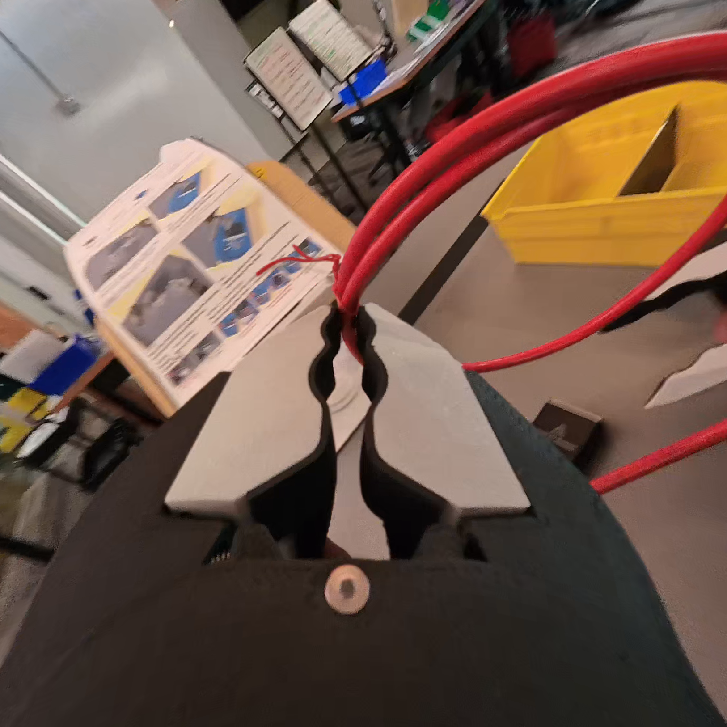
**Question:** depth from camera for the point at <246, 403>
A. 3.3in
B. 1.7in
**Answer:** A. 3.3in

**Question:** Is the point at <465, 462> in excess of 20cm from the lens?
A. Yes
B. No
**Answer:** B. No

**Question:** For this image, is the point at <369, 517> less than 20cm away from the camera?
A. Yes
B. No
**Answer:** B. No

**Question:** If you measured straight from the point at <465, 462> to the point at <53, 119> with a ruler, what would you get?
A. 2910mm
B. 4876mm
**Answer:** B. 4876mm

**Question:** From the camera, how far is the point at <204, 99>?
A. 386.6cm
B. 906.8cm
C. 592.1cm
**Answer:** A. 386.6cm

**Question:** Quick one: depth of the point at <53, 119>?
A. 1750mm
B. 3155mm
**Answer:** B. 3155mm

